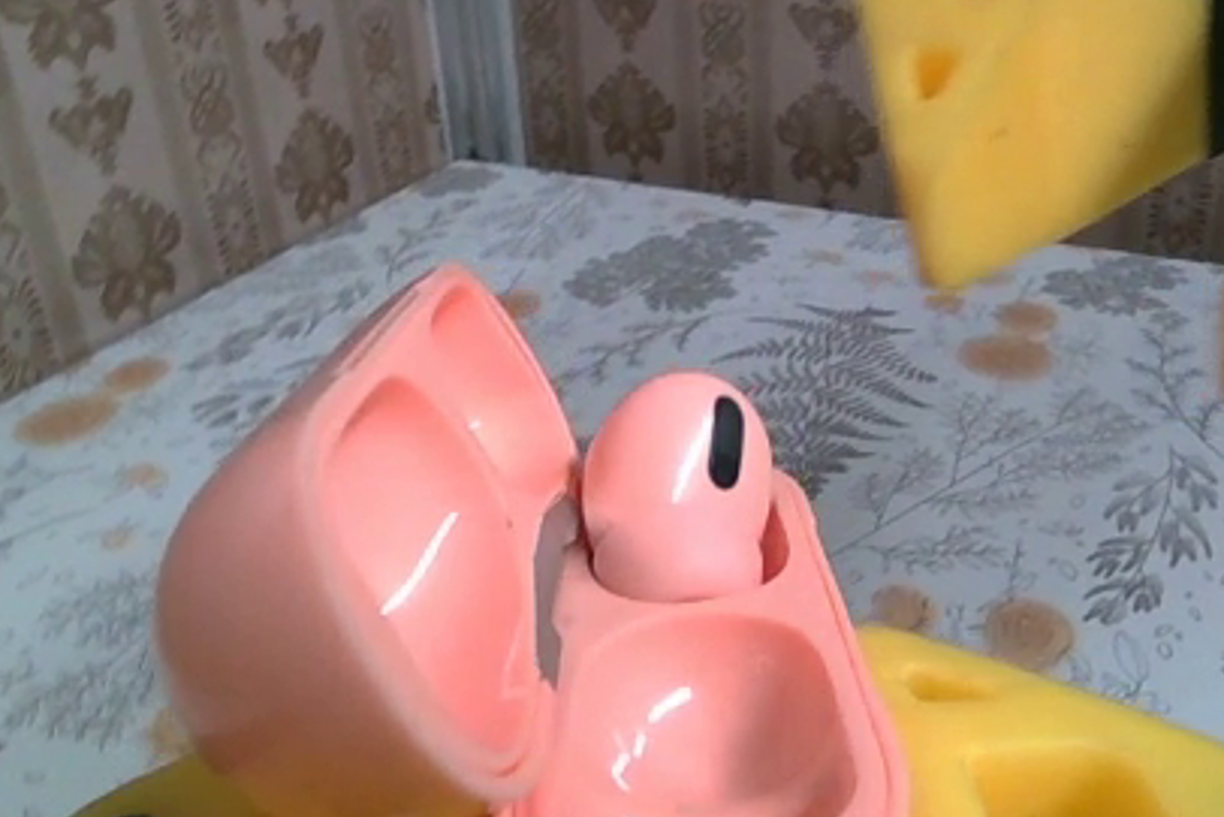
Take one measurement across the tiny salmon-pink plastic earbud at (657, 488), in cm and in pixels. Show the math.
Real size ≈ 1.5 cm
Edge pixels: (580, 488), (770, 488)
Size in the image = 770 − 580 = 190 px
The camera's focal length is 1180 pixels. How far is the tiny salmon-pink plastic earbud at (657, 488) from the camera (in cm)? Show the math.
Depth = focal length × real size / size in the image = 1180 × 1.5 / 190 = 9.3 cm
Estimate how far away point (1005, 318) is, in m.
0.556
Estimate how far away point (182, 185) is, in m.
0.642
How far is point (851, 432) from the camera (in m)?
0.471
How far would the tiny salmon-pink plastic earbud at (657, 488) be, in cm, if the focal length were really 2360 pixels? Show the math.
Depth = focal length × real size / size in the image = 2360 × 1.5 / 190 = 18.6 cm
